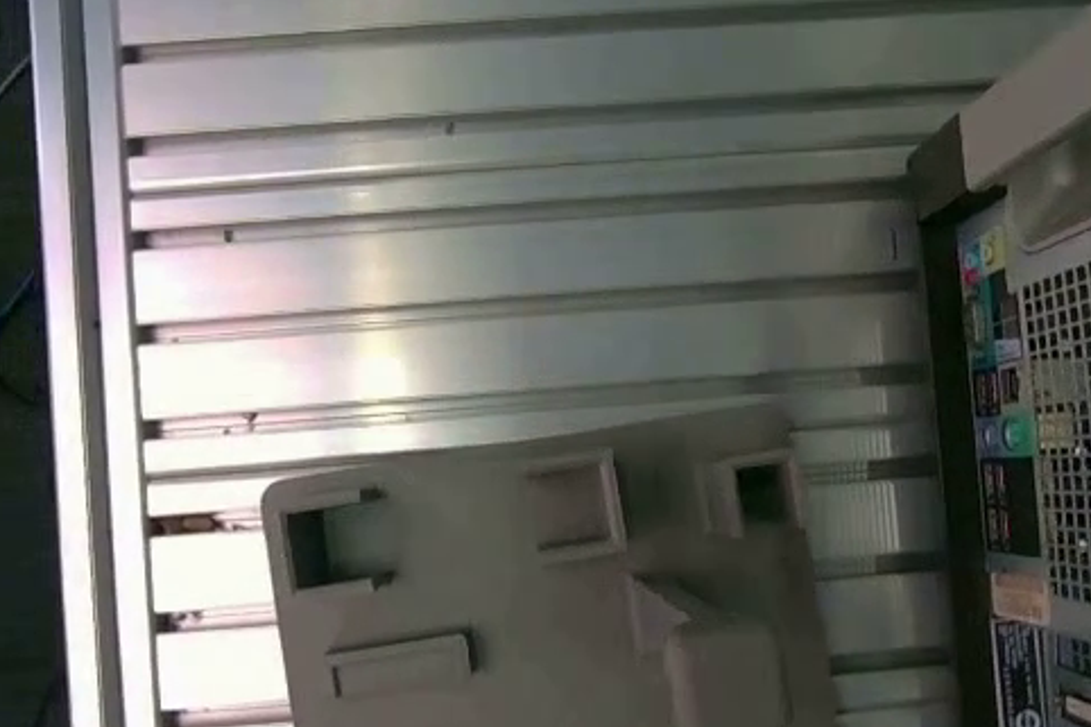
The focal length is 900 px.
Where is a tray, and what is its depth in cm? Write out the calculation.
Position in the image: (496, 567)
Opposite edges: (288, 682), (815, 610)
Apparent size = sqrt((815 - 288)^2 + (682 - 610)^2) = 532 px
Actual size: about 21.5 cm
Distance from the camera = focal length * actual size / apparent size = 900 * 21.5 / 532 = 36.4 cm
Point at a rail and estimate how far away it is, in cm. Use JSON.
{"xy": [80, 454], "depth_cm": 36.5}
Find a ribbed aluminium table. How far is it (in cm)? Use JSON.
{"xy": [496, 159], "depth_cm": 37.5}
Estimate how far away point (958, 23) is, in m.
0.379
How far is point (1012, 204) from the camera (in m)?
0.319
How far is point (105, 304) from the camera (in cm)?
36.7
